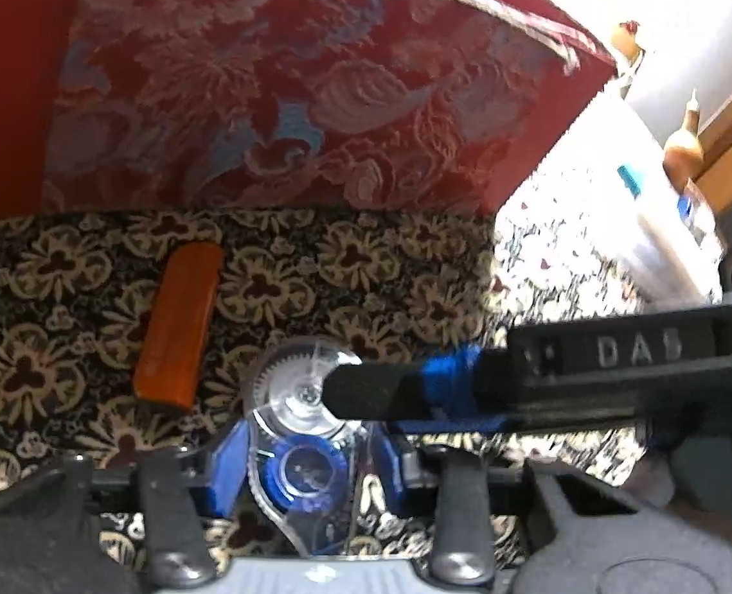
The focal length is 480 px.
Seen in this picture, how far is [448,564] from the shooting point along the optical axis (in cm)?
6.1

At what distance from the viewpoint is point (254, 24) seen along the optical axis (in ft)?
0.441

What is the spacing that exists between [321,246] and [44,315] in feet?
0.411

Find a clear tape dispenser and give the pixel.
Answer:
(303, 461)

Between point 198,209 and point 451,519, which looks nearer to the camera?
point 451,519

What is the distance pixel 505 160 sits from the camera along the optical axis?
246 mm

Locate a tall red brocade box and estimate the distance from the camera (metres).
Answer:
(258, 76), 0.154 metres

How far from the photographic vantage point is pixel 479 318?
23.7 centimetres

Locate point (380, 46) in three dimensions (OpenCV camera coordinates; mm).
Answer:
(7, -92, 159)

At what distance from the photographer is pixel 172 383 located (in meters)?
0.150

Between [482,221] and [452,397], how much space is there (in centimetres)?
17.4

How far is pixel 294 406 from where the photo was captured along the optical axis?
0.155 meters

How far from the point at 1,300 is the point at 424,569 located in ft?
0.573

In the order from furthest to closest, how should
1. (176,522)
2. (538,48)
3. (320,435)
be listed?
(538,48), (320,435), (176,522)

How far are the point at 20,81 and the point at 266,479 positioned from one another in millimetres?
155

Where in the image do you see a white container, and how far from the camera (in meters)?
(650, 204), 0.314 meters

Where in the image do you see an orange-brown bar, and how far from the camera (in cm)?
(177,326), 16.2 cm

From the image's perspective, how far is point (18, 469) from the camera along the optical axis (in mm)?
120

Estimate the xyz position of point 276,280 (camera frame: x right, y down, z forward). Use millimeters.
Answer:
(-38, -7, 201)

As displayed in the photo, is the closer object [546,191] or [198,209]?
[198,209]

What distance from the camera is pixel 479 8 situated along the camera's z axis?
0.152 metres
